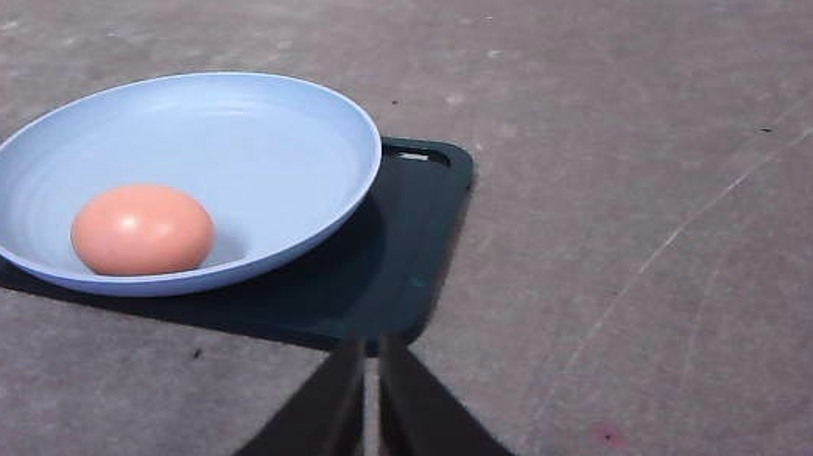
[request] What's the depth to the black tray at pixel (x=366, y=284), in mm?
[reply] About 310 mm from the camera.
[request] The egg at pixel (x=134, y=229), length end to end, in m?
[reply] I'd guess 0.057 m.
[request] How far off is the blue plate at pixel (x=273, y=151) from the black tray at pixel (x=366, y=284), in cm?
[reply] About 12.0 cm apart.
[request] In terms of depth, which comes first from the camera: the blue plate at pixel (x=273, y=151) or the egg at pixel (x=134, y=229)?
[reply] The closer one is the egg.
